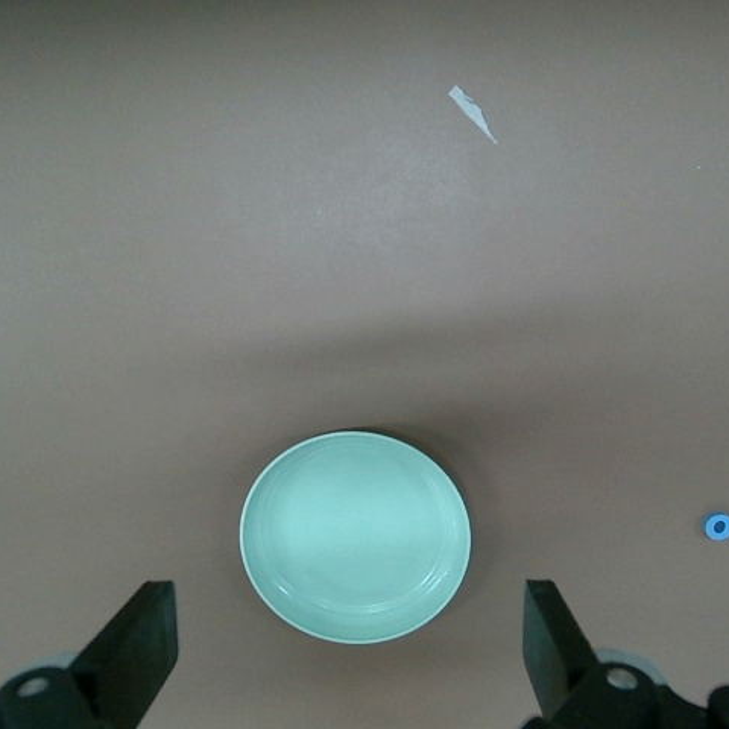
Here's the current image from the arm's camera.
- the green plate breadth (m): 0.20
